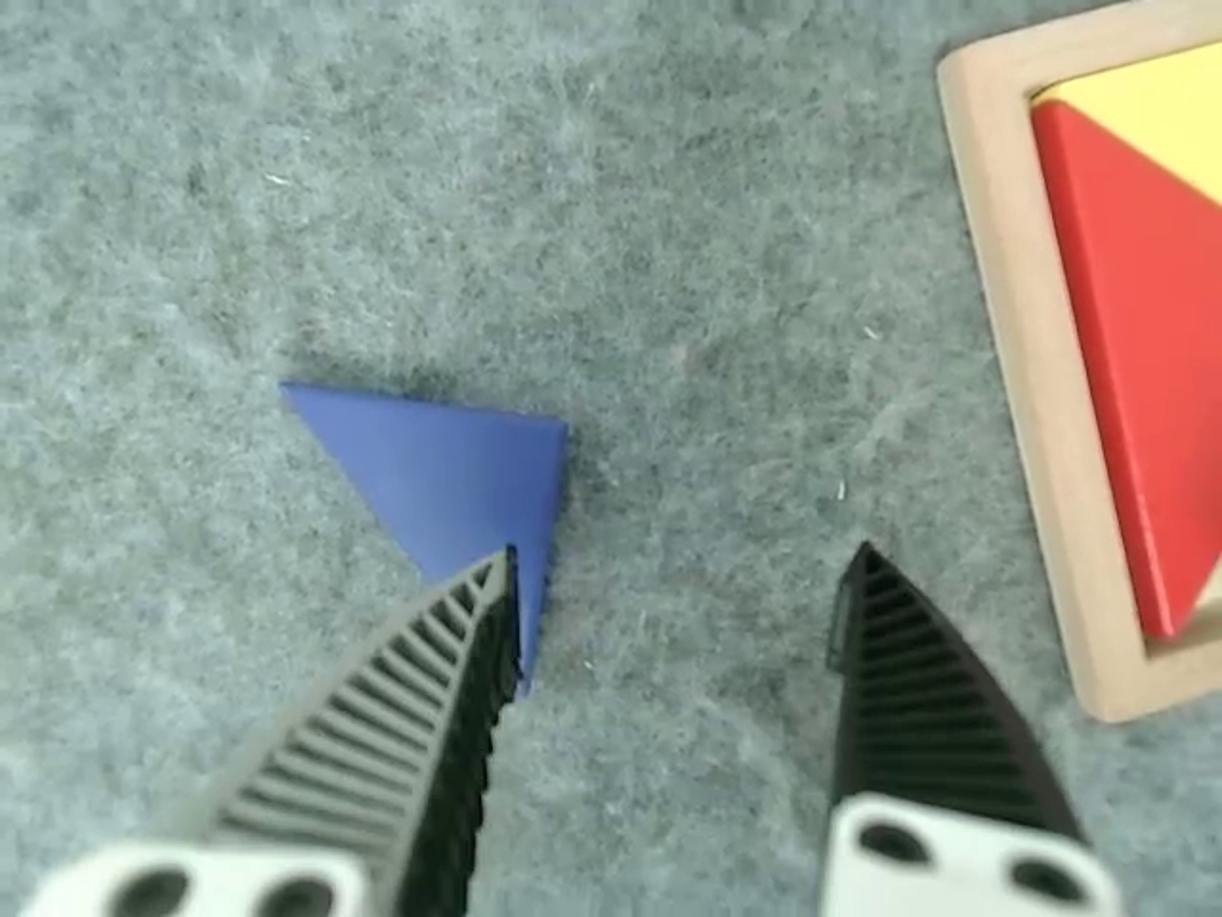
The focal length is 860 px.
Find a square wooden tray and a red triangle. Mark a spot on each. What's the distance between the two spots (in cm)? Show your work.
Square wooden tray: pixel (1131, 677), depth ≈ 15.6 cm
Red triangle: pixel (1138, 234), depth ≈ 14.9 cm
Gap in the image plane ≈ 7.8 cm
Depth gap = 15.6 - 14.9 = 0.7 cm
Straight-line distance = √(gap in the image plane² + depth gap²) = √(7.8² + 0.7²) = 7.8 cm
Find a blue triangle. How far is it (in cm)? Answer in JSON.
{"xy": [461, 482], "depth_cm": 14.3}
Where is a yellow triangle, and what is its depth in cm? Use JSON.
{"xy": [1159, 104], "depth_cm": 14.8}
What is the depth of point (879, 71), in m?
0.15
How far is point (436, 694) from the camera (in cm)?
9.7
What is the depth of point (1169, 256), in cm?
14.9
